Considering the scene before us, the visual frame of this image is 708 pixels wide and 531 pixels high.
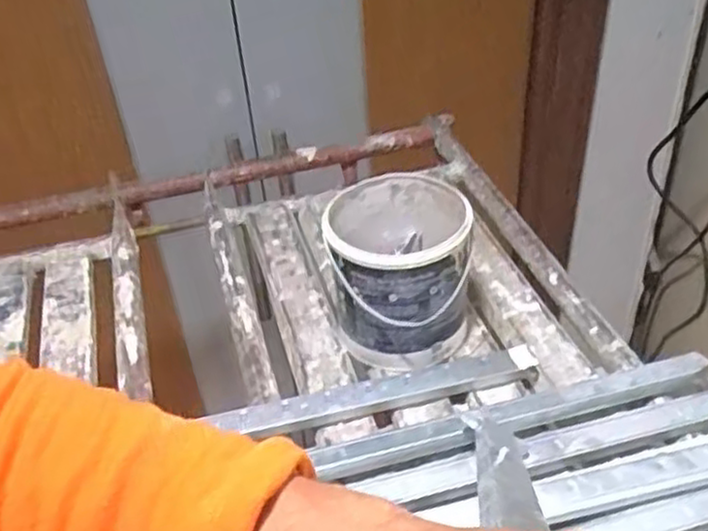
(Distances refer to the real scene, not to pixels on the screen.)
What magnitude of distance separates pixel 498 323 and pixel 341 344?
0.731 ft

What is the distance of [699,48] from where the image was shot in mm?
1965

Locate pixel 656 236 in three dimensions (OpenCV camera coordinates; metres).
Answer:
(1.037, -0.098, 2.467)

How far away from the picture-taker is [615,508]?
2.445 feet

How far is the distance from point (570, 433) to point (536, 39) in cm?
135.6

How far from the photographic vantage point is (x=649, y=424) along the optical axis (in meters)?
0.84

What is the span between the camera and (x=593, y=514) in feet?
2.44

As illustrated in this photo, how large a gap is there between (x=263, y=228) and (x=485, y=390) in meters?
0.49

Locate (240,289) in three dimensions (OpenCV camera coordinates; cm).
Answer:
(-17.5, 3.7, 115.5)

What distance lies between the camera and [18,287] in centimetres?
117.3

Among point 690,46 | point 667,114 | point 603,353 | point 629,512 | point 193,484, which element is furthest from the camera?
point 667,114

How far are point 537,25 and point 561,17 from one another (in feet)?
0.22

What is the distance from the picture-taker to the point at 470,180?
1.31 m

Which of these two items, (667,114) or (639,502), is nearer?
(639,502)

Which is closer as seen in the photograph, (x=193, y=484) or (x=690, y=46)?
(x=193, y=484)

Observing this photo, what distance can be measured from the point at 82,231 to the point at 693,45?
5.323 ft

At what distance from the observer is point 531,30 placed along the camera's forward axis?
190.8cm

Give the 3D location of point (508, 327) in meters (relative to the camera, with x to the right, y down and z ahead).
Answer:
(0.217, 0.088, 1.020)

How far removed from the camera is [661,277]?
2.52 m

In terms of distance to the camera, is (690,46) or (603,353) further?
(690,46)

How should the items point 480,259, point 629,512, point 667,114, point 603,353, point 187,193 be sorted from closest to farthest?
point 629,512
point 603,353
point 480,259
point 187,193
point 667,114

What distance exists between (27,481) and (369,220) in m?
0.75

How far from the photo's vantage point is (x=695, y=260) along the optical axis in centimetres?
239.4
